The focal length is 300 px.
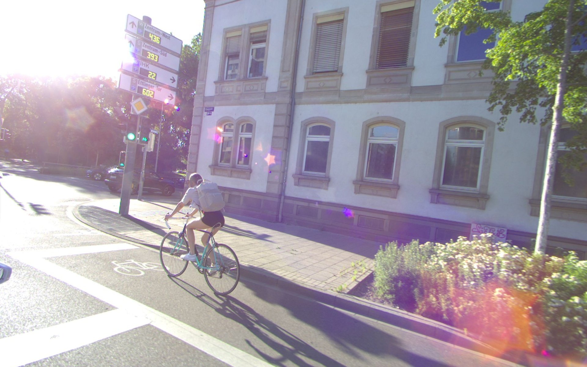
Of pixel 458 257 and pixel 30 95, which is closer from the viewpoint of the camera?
pixel 458 257

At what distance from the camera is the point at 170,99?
33.5 ft

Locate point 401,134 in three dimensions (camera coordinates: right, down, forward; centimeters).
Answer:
(338, -174, 955)

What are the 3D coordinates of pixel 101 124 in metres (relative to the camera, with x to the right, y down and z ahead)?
(-17.80, -5.91, 27.81)

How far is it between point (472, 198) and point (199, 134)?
36.6 feet

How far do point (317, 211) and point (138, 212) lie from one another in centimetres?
637

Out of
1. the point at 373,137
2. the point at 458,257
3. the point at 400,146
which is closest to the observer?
the point at 458,257

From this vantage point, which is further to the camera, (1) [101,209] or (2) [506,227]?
(1) [101,209]

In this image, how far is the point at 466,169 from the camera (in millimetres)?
8815

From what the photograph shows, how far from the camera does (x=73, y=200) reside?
12069 mm

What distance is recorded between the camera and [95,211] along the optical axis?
9819 millimetres

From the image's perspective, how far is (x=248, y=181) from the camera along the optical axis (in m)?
12.4

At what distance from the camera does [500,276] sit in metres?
3.86

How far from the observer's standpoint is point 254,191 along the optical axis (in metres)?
12.2

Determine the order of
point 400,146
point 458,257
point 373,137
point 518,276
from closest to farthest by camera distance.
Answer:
1. point 518,276
2. point 458,257
3. point 400,146
4. point 373,137

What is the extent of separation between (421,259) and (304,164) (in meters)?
7.03

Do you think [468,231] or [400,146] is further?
[400,146]

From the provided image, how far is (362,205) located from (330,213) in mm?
1164

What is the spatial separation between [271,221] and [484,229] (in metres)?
6.86

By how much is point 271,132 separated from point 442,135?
6103mm

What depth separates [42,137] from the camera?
5369 centimetres

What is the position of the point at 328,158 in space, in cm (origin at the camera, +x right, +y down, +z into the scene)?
(120, -113, 1086)

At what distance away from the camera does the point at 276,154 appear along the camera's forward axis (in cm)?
1162
